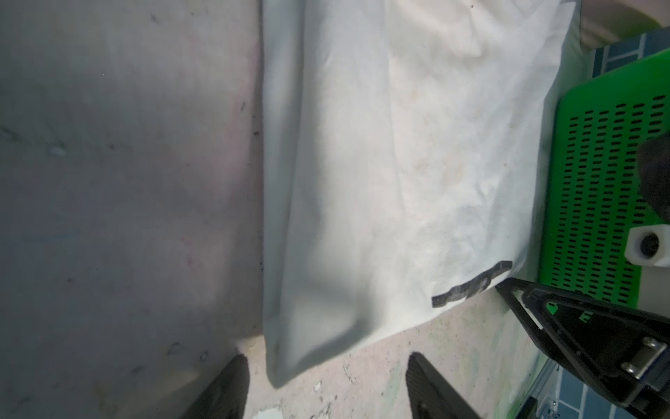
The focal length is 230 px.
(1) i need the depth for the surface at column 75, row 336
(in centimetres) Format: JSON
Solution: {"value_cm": 6.9}
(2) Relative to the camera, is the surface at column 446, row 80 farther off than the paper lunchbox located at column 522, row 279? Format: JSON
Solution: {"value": null}
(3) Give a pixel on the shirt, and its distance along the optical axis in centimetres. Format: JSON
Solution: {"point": [381, 182], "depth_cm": 10.0}
